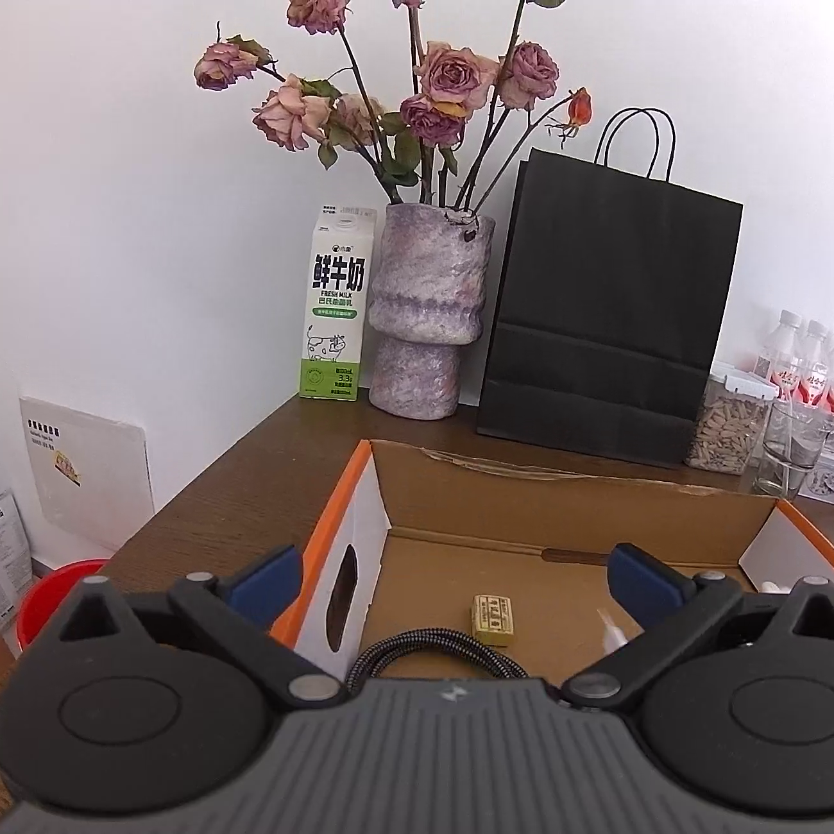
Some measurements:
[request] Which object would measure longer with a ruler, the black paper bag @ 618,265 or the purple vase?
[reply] the black paper bag
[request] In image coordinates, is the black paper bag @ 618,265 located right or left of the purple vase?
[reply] right
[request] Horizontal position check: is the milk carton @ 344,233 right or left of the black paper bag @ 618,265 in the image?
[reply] left
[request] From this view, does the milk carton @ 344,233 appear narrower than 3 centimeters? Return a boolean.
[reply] false
